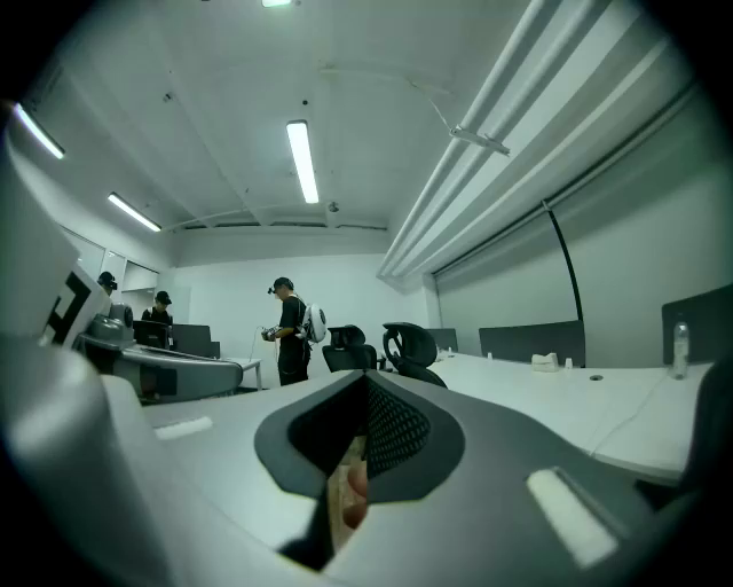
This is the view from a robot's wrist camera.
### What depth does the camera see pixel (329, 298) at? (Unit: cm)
290.0

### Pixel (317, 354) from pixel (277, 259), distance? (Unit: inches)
71.7

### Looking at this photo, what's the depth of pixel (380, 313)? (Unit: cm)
294.8

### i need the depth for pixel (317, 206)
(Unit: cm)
294.0

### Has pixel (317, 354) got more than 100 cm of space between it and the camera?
yep

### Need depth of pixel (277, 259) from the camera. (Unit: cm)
292.0

